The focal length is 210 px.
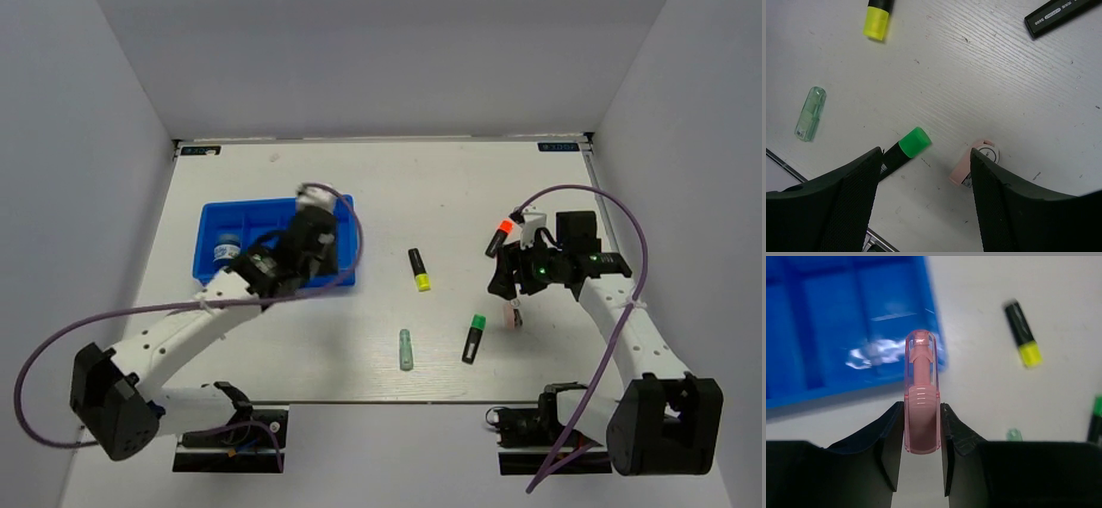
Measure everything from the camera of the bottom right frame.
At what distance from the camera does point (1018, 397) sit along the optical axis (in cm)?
33.4

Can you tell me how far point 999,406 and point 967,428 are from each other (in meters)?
0.254

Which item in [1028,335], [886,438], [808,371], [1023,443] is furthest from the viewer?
[1028,335]

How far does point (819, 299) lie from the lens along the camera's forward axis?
12.02 inches

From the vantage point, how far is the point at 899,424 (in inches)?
4.48

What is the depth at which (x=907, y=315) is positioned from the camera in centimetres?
31.6

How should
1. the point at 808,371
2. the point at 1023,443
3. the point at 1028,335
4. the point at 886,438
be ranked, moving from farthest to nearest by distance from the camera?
the point at 1028,335, the point at 808,371, the point at 886,438, the point at 1023,443

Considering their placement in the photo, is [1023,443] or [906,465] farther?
[906,465]

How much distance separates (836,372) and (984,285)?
0.270 meters

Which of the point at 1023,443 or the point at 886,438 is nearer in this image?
the point at 1023,443

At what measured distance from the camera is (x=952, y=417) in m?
0.110

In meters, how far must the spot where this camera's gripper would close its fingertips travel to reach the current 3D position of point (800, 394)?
0.161

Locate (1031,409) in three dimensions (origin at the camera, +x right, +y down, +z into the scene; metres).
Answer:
(0.166, 0.042, 0.336)

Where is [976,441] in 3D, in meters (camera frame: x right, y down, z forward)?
(0.018, 0.022, 0.079)

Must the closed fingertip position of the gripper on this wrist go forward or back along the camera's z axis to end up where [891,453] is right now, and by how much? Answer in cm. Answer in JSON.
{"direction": "back", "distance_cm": 6.0}

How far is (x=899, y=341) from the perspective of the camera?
1.032ft

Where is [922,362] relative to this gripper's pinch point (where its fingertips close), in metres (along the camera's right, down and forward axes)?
(0.000, -0.033, 0.003)

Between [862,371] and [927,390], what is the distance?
20.1cm

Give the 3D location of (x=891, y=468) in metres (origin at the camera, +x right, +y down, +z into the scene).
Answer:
(-0.017, 0.038, 0.092)

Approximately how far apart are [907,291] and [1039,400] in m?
0.273

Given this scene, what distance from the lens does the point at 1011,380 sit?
33.4 cm

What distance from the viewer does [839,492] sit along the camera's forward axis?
4.8cm

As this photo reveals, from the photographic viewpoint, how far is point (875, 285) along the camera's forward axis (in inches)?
12.29

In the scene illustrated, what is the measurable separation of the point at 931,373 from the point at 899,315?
0.187 m

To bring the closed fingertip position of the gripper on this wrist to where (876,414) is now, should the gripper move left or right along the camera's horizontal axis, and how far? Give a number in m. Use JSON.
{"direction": "left", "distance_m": 0.076}

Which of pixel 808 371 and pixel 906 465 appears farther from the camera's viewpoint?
pixel 906 465

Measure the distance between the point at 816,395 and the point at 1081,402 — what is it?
1.313 feet
